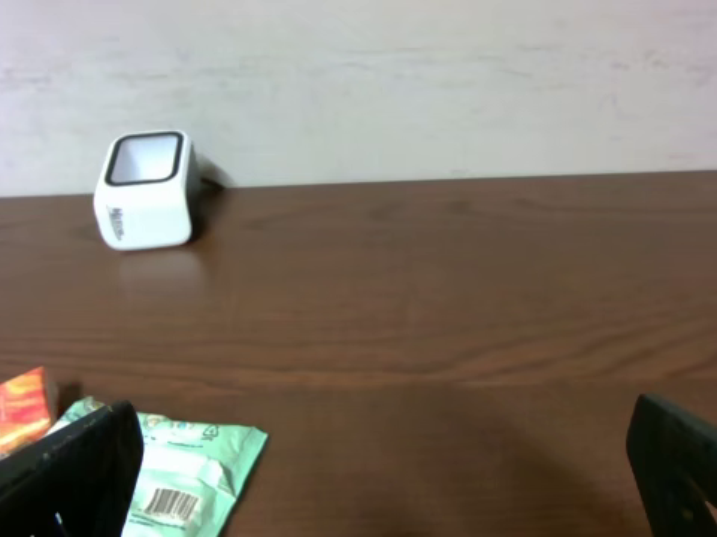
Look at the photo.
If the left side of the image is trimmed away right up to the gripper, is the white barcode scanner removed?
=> Yes.
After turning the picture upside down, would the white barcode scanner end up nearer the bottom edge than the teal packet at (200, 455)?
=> Yes.
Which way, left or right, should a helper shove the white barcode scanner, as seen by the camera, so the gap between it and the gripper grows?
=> Left.
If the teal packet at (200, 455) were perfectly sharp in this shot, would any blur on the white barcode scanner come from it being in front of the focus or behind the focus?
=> Behind the focus.
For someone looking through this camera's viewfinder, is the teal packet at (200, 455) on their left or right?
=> Left.
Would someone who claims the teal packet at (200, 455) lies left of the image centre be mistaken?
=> No.
